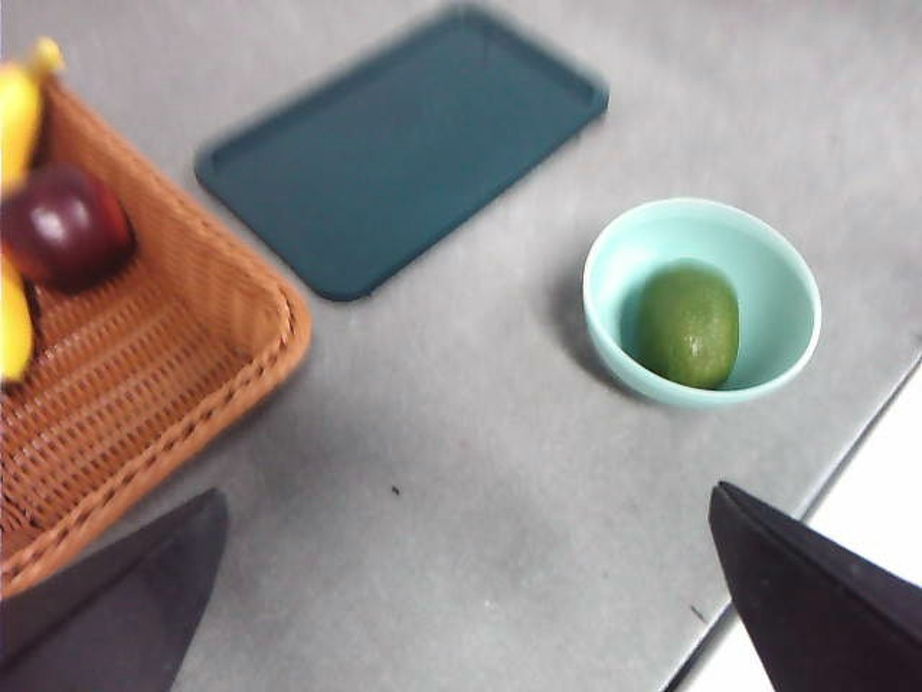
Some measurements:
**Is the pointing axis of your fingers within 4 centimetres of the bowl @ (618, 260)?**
No.

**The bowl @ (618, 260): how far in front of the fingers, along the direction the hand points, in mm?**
Roughly 293 millimetres.

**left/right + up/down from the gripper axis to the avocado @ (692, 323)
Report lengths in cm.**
Right 11 centimetres, down 4 centimetres.

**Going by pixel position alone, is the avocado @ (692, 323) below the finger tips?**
No.

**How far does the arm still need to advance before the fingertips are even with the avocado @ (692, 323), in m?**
Roughly 0.22 metres.

